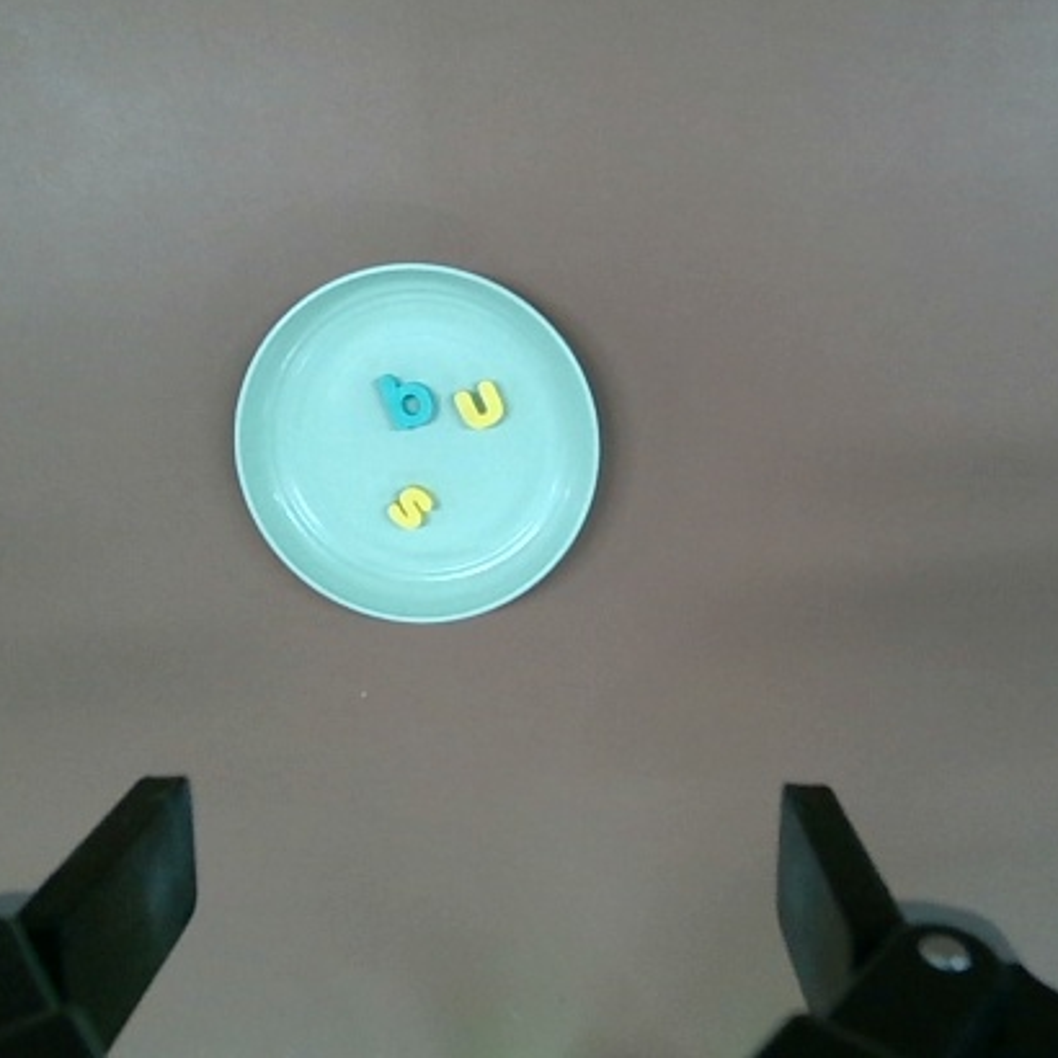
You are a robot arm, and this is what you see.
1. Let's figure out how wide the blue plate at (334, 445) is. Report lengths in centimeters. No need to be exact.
Close to 20 centimeters.
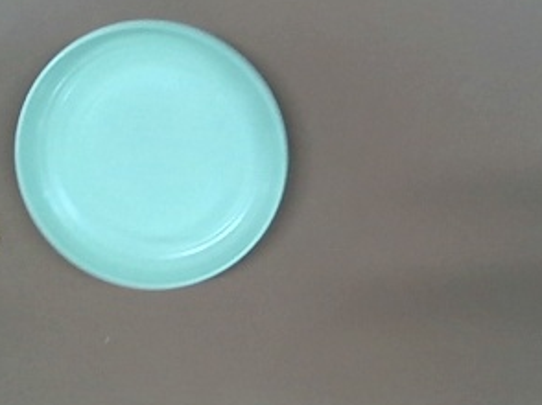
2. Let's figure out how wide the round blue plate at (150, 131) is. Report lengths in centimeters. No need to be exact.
Close to 20 centimeters.
